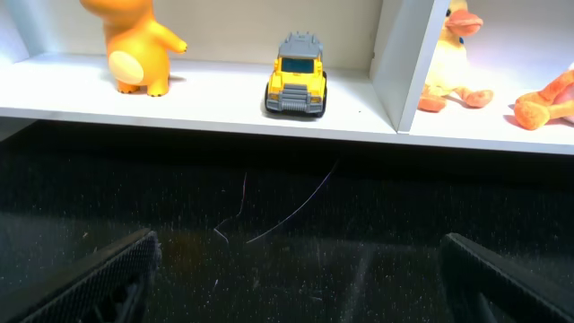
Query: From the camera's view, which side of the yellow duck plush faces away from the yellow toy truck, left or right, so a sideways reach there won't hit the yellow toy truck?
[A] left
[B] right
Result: B
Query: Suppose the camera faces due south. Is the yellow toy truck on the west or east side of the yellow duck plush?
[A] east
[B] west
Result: A
